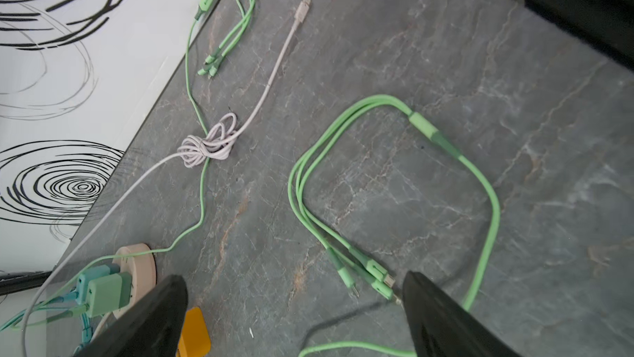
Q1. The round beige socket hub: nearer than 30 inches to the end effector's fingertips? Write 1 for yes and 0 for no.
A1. 1

